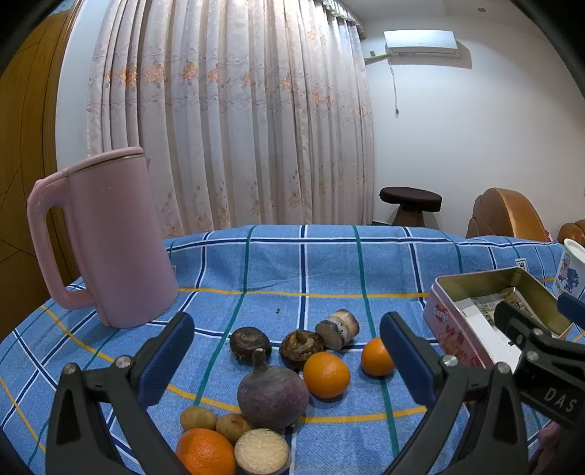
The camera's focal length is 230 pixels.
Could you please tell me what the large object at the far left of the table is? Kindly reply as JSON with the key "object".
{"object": "pink pitcher"}
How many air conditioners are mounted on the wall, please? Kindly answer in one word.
One
I'm wondering how far the blue checked cloth seen at <329, 262> is from the spot at <151, 269>. I need it in centimeters. Leave out the unit.
22.9
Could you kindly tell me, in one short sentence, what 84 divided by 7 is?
84 divided by 7 is 12.
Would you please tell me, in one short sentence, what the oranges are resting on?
The oranges are on a blue checked tablecloth.
I'd like the distance from the camera to the blue checked cloth seen at <329, 262>. I need it in centimeters. Leave out the unit.
29.1
